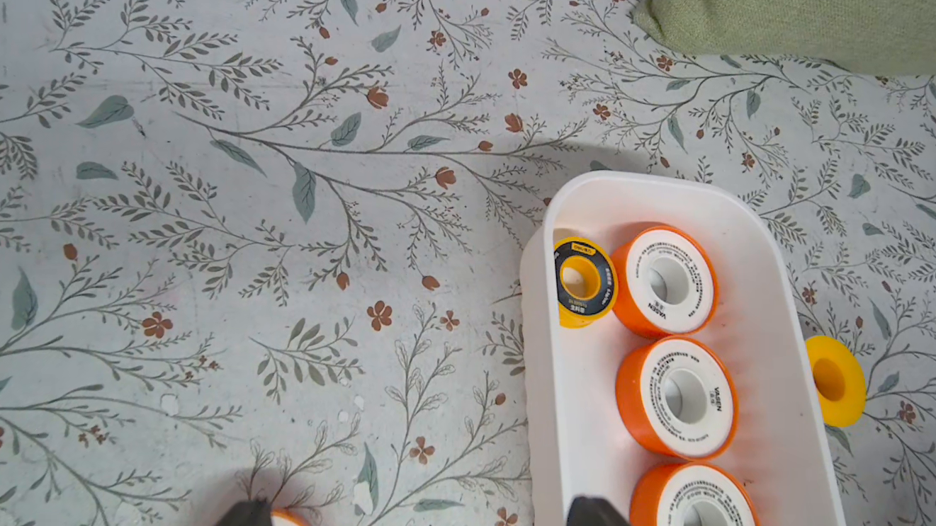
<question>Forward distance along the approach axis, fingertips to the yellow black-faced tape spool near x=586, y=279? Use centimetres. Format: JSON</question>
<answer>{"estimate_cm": 22.2}</answer>
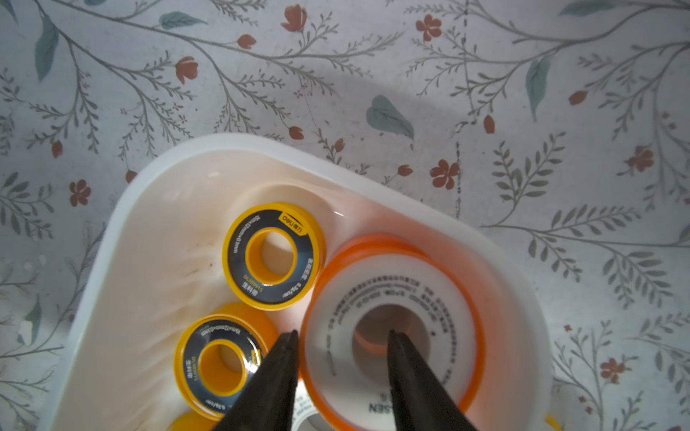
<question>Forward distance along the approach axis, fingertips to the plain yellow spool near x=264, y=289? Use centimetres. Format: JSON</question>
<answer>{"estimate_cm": 3.8}</answer>
